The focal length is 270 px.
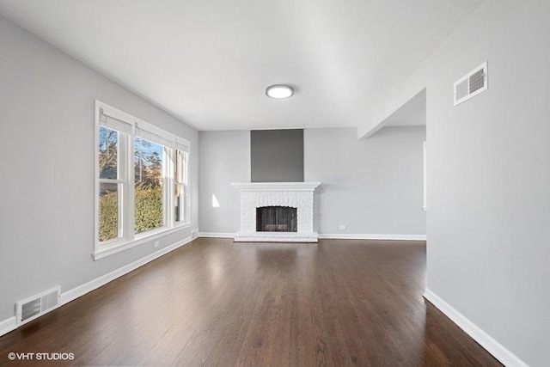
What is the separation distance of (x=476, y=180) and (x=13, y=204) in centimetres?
376

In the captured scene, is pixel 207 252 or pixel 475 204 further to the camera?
pixel 207 252

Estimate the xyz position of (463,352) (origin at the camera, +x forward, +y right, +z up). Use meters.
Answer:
(1.93, 1.34, -1.20)

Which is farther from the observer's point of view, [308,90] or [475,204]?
[308,90]

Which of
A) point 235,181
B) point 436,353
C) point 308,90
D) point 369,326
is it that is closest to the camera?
point 436,353

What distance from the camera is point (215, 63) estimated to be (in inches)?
119

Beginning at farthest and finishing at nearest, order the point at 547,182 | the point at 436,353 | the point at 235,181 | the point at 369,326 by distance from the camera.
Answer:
the point at 235,181 → the point at 369,326 → the point at 436,353 → the point at 547,182

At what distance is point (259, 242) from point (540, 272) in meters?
4.93

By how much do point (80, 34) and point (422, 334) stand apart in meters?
3.91

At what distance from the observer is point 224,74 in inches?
130

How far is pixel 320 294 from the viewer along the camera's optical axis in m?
3.01

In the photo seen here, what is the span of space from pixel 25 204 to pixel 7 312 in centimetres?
88

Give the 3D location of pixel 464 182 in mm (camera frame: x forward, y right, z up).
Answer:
(2264, 1577, 7)

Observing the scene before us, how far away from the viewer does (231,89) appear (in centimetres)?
384

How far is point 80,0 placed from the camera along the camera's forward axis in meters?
2.01

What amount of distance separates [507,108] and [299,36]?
5.63ft

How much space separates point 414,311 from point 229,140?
5.24 metres

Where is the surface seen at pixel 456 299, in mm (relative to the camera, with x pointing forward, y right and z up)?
(2361, 1577, -1007)

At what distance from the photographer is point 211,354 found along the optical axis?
1.92 meters

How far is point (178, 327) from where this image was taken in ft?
7.54

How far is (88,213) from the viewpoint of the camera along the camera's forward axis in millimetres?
3127

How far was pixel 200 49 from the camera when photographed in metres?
2.71

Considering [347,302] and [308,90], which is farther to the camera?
[308,90]
